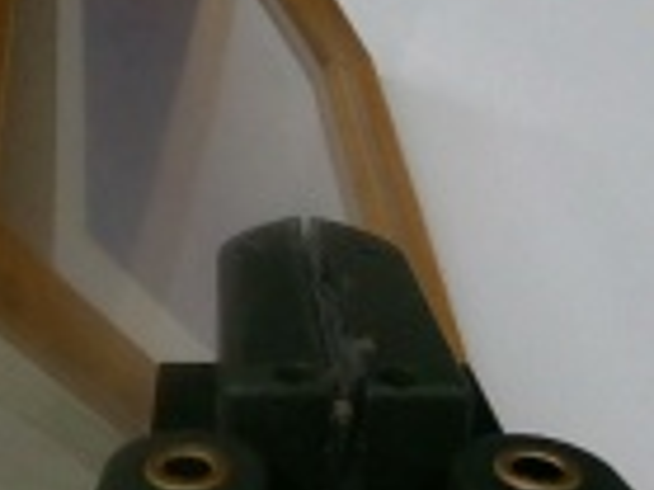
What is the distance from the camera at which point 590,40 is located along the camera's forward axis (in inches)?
14.94

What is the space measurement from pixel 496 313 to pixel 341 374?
0.718 ft

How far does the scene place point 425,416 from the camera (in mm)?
76

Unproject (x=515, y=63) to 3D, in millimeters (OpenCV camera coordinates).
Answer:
(65, -64, 373)

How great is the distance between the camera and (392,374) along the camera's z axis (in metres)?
0.080

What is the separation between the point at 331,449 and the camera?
0.078m

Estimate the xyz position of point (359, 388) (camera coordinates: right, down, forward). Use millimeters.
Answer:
(2, 11, 78)

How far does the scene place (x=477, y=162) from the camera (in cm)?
33.7

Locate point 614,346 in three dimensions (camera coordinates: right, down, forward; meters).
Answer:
(0.075, 0.027, 0.284)

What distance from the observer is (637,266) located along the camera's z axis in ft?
0.994

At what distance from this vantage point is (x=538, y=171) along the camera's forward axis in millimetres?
333

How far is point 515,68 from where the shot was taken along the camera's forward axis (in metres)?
0.371

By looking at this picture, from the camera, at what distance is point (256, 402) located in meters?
0.076
